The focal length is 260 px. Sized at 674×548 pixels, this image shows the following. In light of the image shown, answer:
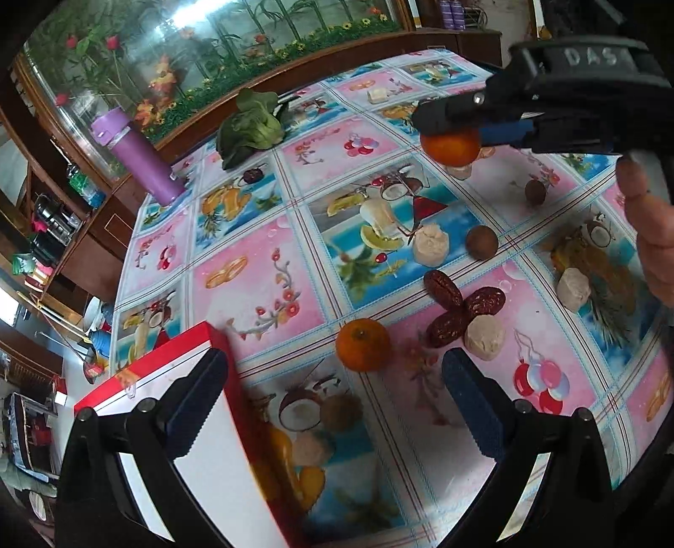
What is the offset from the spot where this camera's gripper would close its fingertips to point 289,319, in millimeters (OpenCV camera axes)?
(-34, -3, 63)

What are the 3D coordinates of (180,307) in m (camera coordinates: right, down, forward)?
(-0.164, 0.032, 0.240)

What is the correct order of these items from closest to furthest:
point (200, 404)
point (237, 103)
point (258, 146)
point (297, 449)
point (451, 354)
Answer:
point (200, 404)
point (451, 354)
point (297, 449)
point (237, 103)
point (258, 146)

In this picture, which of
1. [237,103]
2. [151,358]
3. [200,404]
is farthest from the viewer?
[237,103]

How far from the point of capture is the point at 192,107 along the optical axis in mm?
889

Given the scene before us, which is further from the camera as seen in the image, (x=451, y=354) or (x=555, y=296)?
(x=555, y=296)

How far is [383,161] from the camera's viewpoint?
0.254 meters

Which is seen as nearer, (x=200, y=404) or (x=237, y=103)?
(x=200, y=404)

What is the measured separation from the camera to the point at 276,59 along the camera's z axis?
86.8 cm

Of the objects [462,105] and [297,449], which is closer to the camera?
[462,105]

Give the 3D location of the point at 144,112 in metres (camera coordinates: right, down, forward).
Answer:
(-0.873, -0.759, 0.765)

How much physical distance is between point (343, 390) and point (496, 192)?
8.19 inches

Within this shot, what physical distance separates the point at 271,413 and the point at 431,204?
0.208 meters

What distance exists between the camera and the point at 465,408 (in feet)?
0.264

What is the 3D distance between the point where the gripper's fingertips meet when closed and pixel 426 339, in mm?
64

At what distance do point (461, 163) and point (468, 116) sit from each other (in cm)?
3.0

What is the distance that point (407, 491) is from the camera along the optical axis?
0.107 meters

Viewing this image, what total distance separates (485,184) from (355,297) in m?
0.162

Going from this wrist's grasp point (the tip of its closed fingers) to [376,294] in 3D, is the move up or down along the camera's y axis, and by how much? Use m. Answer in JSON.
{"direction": "up", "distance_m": 0.023}

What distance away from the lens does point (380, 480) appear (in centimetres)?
11.6

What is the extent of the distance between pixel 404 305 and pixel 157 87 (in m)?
1.323

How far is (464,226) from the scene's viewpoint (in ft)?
0.613

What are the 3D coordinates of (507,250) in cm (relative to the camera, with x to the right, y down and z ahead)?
(13.1, -2.1, 16.4)

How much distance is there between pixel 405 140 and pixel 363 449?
11.89 inches

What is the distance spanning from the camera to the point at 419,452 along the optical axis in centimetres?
11.9

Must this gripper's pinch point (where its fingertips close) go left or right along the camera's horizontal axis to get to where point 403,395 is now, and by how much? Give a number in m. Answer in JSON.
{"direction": "right", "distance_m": 0.042}

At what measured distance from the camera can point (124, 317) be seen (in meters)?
0.257
